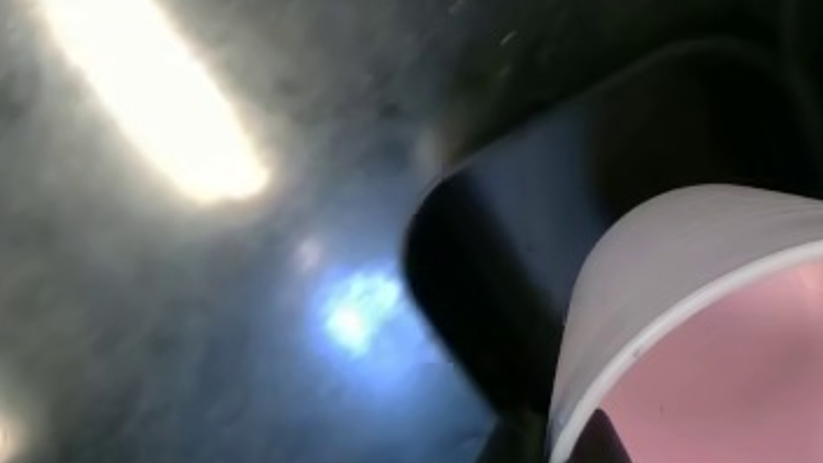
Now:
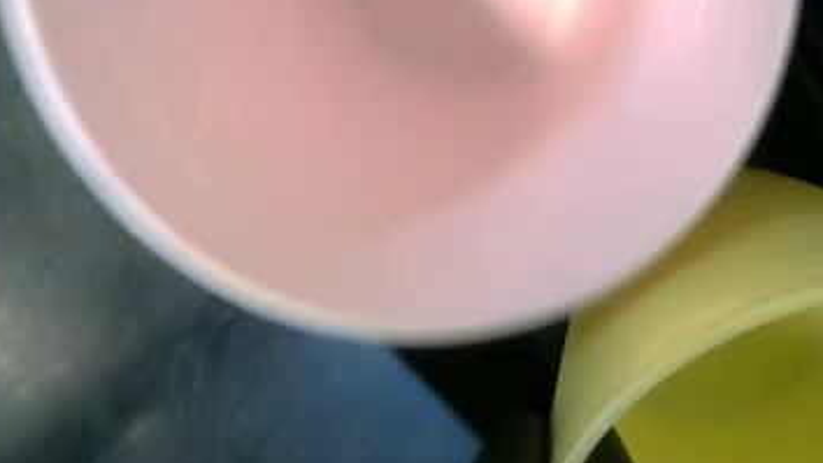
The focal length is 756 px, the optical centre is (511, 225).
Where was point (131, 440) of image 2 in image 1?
out of view
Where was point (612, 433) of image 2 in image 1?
on the gripper
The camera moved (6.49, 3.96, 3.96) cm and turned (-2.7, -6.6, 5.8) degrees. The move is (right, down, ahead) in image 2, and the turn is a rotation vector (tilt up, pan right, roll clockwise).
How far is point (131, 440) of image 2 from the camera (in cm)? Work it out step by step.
In image 1: out of view, so can't triangulate
Estimated depth: about 19.4 cm
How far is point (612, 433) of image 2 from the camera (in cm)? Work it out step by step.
In image 1: it moves with the camera, so can't triangulate
Estimated depth: about 9.1 cm
